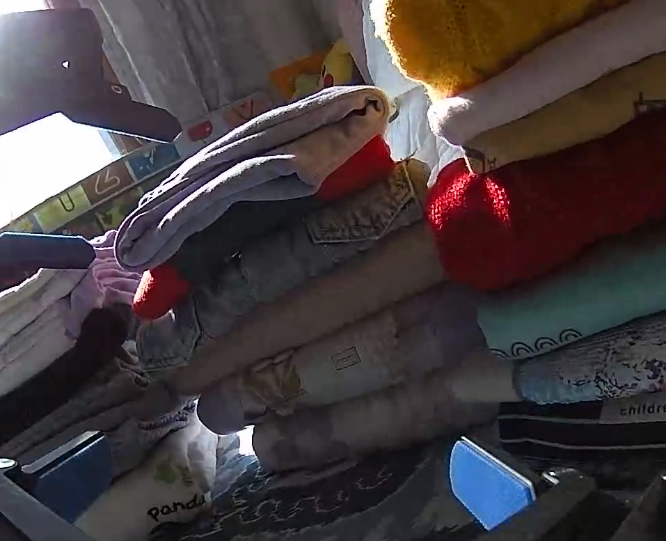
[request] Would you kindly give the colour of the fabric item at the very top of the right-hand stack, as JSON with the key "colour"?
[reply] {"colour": "mustard yellow"}
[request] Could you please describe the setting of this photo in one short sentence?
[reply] Stacks of folded clothes sit in a sunlit indoor space with a curtain behind them.
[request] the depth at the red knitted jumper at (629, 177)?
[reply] Around 17 cm.
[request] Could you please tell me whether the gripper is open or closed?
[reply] The gripper is open, with its blue-padded jaws spread wide apart.
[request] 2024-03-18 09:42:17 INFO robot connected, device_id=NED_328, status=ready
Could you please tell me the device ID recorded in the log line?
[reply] The device ID in the log line is NED_328.
